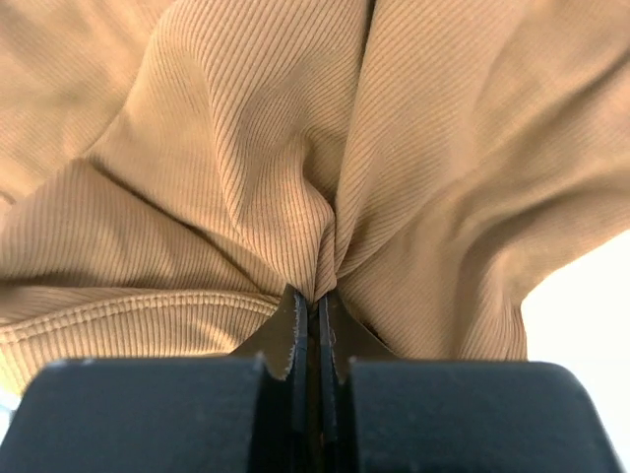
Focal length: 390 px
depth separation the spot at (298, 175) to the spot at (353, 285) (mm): 22
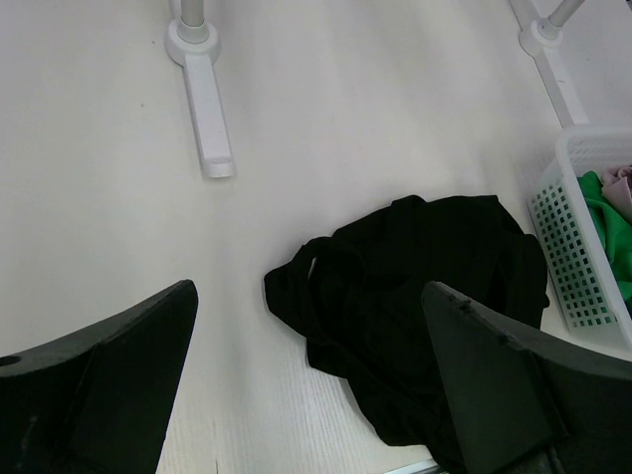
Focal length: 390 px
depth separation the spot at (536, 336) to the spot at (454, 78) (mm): 464
